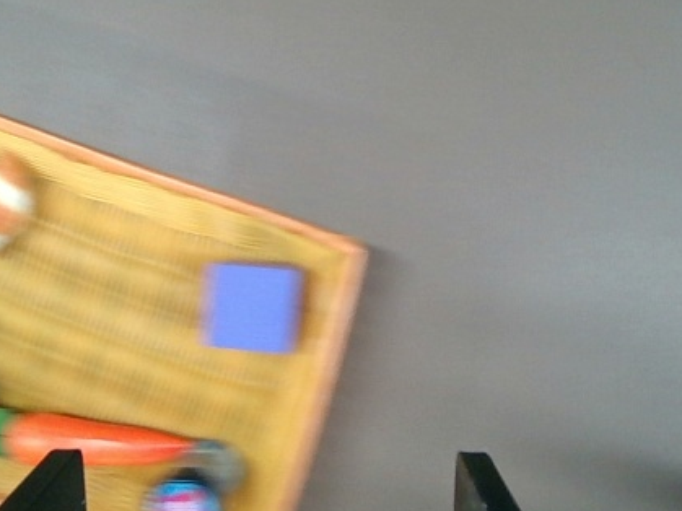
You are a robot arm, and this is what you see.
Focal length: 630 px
Where in the image do you see a yellow-orange woven tray, and how far from the camera (in millimeters)? If something is missing from the image, reply null. Answer: [329, 342], 444 mm
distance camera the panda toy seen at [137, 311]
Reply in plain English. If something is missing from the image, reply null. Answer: null
